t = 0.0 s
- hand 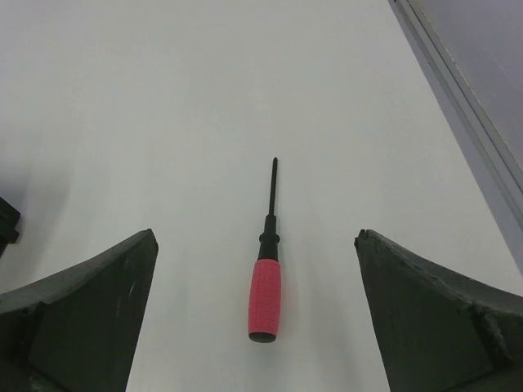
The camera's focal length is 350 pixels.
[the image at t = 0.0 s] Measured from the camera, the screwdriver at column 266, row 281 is 256 mm away.
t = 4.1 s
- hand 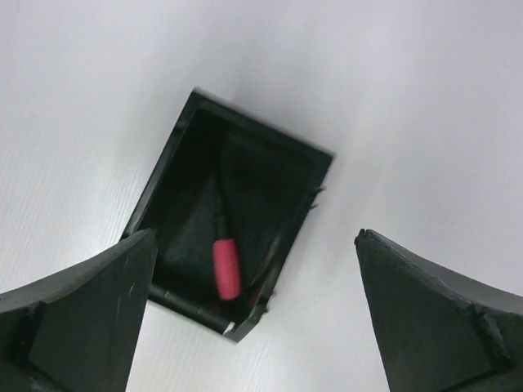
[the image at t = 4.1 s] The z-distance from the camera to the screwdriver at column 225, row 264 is 315 mm.
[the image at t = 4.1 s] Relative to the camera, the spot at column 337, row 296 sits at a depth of 339 mm.
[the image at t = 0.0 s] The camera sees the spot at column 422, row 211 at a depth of 304 mm.
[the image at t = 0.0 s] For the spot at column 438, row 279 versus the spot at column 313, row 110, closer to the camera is the spot at column 438, row 279.
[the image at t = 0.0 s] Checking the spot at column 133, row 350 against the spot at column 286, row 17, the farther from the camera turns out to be the spot at column 286, row 17.
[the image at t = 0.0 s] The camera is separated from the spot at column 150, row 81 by 396 mm.
